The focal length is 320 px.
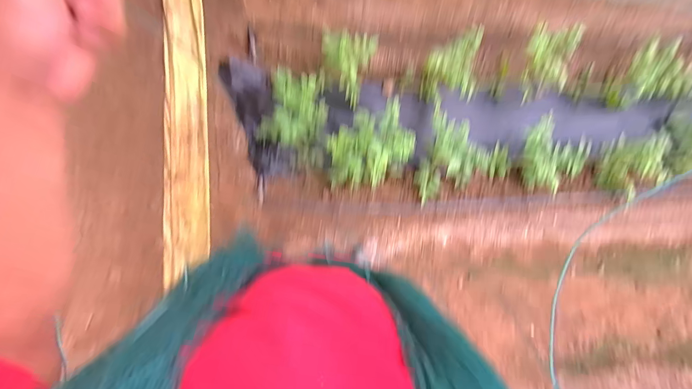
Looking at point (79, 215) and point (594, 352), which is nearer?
point (79, 215)

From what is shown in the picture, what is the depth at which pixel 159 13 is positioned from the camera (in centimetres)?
128.9

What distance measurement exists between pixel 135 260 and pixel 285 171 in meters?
0.623

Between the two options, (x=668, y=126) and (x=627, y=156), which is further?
(x=668, y=126)

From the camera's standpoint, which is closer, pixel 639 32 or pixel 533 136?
pixel 533 136

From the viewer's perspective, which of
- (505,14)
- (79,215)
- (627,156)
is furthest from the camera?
(505,14)

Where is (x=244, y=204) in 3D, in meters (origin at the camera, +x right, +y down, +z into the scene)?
(-0.383, 0.037, 1.229)

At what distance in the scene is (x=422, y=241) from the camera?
1351 millimetres

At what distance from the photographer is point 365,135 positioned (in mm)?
1134

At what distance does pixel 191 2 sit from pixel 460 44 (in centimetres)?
108.2

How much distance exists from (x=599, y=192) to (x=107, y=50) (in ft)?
6.686

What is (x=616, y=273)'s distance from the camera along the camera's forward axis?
1420 millimetres

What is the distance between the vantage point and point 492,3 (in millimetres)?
1504

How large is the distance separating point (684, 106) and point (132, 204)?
2.318 m

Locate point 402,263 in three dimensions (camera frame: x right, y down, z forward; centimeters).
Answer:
(23.6, 28.8, 136.3)

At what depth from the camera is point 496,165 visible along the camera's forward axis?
1373mm

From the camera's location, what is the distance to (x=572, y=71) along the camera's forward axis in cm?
145.2

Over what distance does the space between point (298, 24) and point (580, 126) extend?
50.49 inches

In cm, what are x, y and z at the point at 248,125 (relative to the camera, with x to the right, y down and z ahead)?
(-38.7, -27.5, 128.1)

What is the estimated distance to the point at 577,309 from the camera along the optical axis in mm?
1414

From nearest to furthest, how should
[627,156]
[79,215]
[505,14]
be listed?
[79,215] < [627,156] < [505,14]

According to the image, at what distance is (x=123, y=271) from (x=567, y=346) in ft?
5.857

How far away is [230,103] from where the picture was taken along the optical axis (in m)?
1.291
